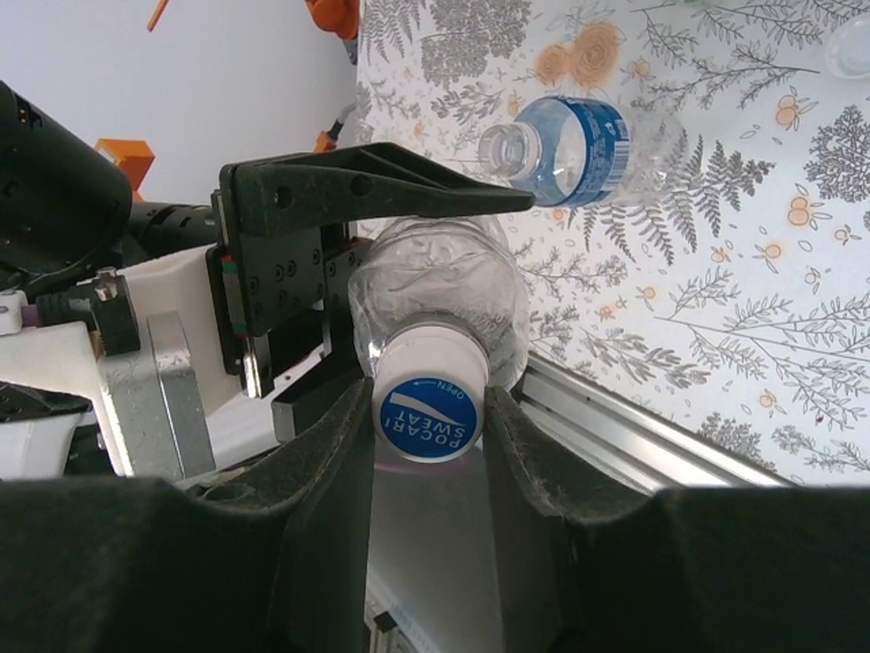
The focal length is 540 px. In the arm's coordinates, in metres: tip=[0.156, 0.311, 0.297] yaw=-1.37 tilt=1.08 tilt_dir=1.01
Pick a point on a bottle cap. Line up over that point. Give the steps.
Bottle cap: pixel (432, 367)
Where the gripper would land: (821, 297)
Gap right in the image: about 0.013 m, ignoring height (the point only appears left of the landing spot because of the viewpoint)
Gap up in the image: about 0.013 m, ignoring height (the point only appears below the landing spot because of the viewpoint)
Image right, in the arm's axes = (cos(yaw), sin(yaw)) = (cos(-1.37), sin(-1.37)) = (0.199, -0.980)
Image up, in the arm's axes = (-sin(yaw), cos(yaw)) = (0.980, 0.199)
Move = gap right * image right + gap up * image up = 0.013 * (0.199, -0.980) + 0.013 * (0.980, 0.199) = (0.015, -0.010) m
Goal = tip + move = (0.156, 0.311) + (0.015, -0.010) = (0.171, 0.301) m
Distance to move = sqrt(0.015^2 + (-0.010)^2) = 0.018 m
Lined up already (within 0.02 m)? 0.018 < 0.02, so yes
